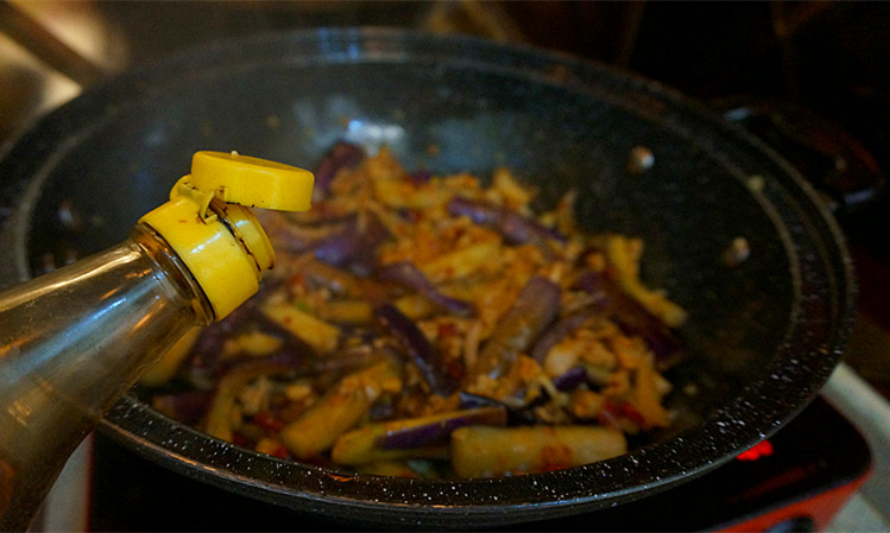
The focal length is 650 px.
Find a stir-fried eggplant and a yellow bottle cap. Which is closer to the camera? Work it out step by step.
Stir-fried eggplant: at (434, 334), depth: about 29.7 cm
Yellow bottle cap: at (228, 221), depth: about 15.3 cm
Comparison: 15.3 < 29.7
Answer: yellow bottle cap
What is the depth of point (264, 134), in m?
0.37
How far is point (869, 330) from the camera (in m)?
0.30
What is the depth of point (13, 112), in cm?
36.5
